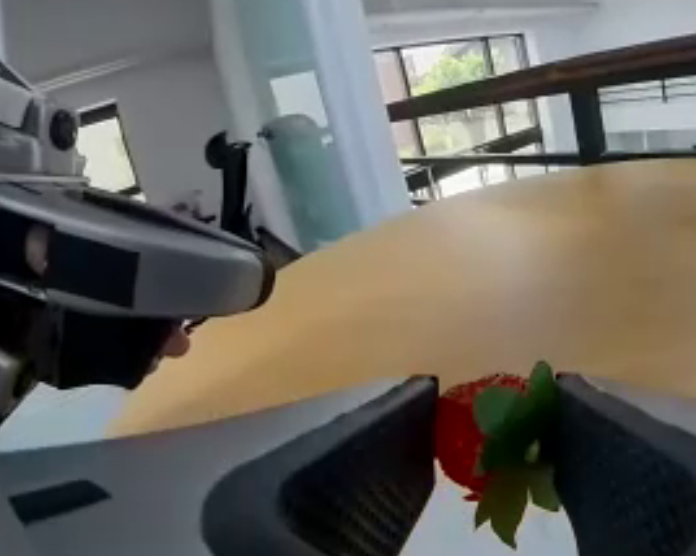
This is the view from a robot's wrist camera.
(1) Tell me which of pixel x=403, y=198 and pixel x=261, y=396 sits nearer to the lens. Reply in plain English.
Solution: pixel x=261, y=396
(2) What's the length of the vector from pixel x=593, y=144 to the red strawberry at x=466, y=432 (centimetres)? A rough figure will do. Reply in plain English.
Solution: Roughly 85 centimetres.
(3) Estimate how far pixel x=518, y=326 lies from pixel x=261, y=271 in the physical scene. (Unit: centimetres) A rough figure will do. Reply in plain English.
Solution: ~27 centimetres
